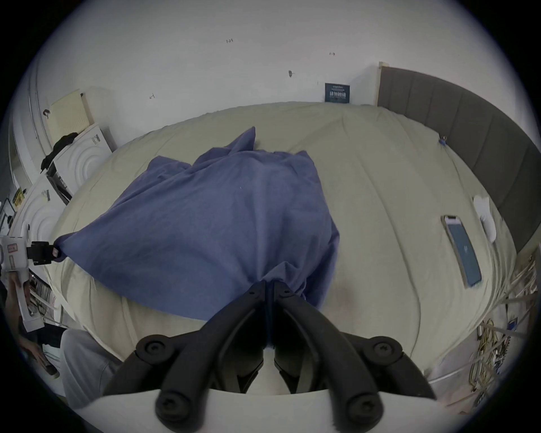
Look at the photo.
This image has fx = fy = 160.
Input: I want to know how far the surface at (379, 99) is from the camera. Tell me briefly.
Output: The surface at (379, 99) appears at a camera distance of 67.1 cm.
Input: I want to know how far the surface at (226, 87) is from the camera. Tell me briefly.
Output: The surface at (226, 87) appears at a camera distance of 76.7 cm.
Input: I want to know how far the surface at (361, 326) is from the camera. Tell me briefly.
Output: The surface at (361, 326) appears at a camera distance of 11.9 cm.
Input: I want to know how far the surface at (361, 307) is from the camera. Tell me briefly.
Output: The surface at (361, 307) appears at a camera distance of 13.2 cm.
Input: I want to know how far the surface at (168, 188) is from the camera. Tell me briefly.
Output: The surface at (168, 188) appears at a camera distance of 25.1 cm.
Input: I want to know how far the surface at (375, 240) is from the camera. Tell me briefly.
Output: The surface at (375, 240) appears at a camera distance of 17.9 cm.
